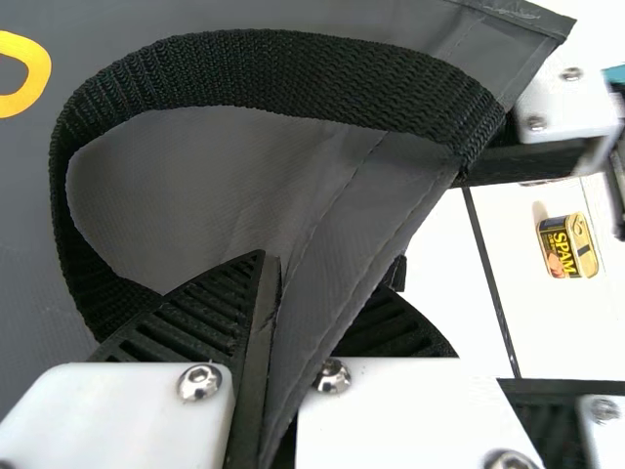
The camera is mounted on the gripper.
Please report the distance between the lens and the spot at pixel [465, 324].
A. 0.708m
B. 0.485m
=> B
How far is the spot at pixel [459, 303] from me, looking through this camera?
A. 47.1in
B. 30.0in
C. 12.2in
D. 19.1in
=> D
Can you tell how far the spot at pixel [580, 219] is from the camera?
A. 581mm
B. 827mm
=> A
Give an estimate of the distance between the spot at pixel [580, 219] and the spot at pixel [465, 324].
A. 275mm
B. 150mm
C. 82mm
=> A
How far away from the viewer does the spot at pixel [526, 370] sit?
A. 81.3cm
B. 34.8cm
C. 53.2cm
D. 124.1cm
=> C
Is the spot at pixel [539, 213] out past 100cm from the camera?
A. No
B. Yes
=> A
